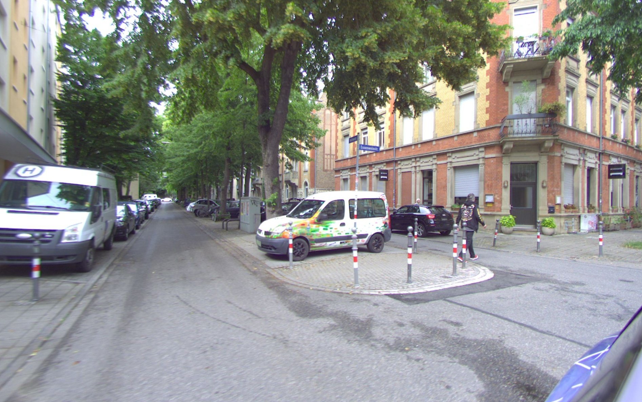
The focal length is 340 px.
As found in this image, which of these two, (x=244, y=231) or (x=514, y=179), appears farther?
(x=514, y=179)

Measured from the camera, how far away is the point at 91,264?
7.61 metres

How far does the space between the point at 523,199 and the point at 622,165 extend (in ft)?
23.7

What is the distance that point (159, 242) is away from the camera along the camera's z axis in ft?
41.7

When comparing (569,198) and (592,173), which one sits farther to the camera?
(592,173)

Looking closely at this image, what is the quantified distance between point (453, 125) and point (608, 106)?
8672mm

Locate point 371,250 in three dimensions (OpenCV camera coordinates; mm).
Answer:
(1483, 1416, 9989)

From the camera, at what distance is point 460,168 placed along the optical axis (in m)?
19.0

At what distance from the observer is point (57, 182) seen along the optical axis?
765cm

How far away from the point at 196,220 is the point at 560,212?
2234cm

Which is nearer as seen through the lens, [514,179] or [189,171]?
[514,179]

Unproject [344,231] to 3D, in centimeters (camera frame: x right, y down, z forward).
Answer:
(64, 79, 920)

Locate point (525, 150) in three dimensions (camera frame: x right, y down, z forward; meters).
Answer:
(9.77, -2.30, 16.21)

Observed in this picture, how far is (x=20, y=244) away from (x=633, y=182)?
2983 cm

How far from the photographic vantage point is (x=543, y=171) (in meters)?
16.0

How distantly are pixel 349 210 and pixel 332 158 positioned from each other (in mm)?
28183

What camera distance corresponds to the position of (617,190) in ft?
67.4

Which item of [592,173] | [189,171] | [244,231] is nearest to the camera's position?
[244,231]

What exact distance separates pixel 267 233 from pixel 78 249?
4.04 metres

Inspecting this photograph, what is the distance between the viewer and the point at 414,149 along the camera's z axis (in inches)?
870

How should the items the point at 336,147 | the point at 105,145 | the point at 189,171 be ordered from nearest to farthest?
the point at 105,145 → the point at 336,147 → the point at 189,171

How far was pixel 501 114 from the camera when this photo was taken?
1655cm

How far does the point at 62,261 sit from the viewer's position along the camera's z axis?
6688mm
